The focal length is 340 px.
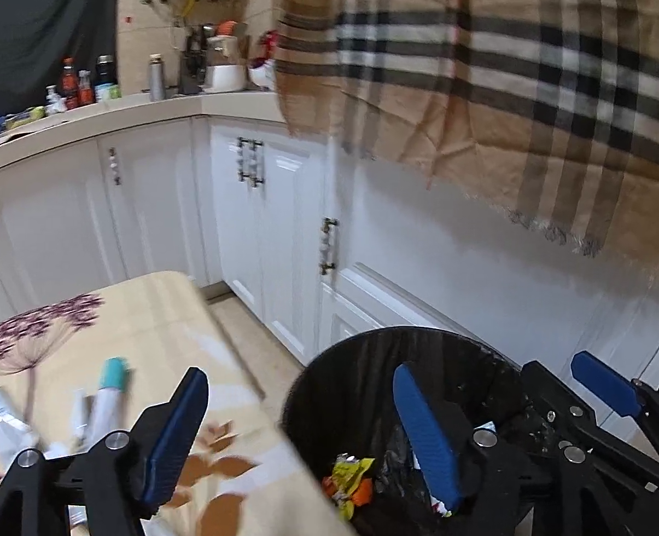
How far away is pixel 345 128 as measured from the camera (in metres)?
0.447

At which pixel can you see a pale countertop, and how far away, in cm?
[87,125], 68.7 cm

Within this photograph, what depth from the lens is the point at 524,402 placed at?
30.3 cm

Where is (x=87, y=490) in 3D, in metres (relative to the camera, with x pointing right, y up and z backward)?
(-0.048, -0.045, -0.043)

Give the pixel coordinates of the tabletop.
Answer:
(214, 374)

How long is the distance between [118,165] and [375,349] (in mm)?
897

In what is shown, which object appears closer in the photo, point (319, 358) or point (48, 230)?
point (319, 358)

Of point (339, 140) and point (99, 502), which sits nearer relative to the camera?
point (99, 502)

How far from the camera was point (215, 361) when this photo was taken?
234 mm

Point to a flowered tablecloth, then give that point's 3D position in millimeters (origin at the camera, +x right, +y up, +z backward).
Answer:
(235, 522), at (-47, -134, -134)

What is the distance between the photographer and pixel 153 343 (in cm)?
24.4

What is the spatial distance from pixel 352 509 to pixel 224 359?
0.220 meters

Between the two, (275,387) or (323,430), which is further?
(275,387)

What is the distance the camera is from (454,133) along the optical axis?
1.060ft

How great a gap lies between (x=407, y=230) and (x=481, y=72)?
267 mm

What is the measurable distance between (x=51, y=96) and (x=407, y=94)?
148.3 centimetres

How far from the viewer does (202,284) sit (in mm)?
1218

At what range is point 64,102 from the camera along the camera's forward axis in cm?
96.8

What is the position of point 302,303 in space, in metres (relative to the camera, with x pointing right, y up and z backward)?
(-0.066, -0.085, -0.812)

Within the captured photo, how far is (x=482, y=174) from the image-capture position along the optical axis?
0.318 meters
